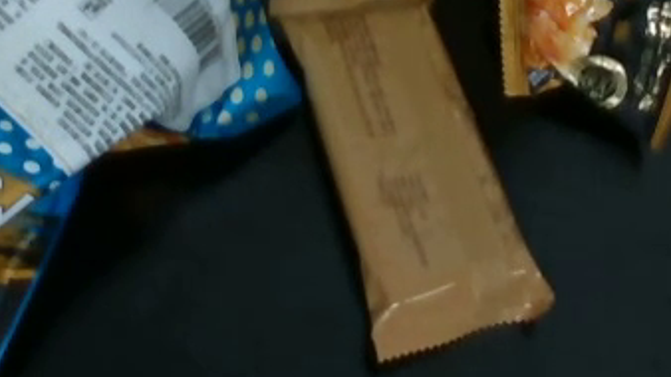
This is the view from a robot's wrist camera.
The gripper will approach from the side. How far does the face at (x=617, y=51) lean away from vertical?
45 degrees.

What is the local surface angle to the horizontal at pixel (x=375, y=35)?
2 degrees.

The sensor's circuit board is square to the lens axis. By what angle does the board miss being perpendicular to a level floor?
60 degrees.

